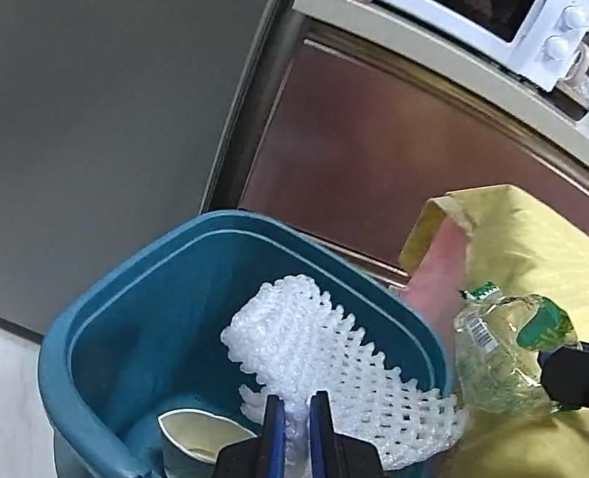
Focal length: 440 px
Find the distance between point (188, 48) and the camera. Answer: 48 cm.
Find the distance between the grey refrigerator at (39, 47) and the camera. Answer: 47 cm.
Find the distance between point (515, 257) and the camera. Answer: 30 cm.
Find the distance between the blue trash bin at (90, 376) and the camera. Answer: 22 cm.
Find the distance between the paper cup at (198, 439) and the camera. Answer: 30 cm.
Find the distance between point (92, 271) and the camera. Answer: 69 cm.
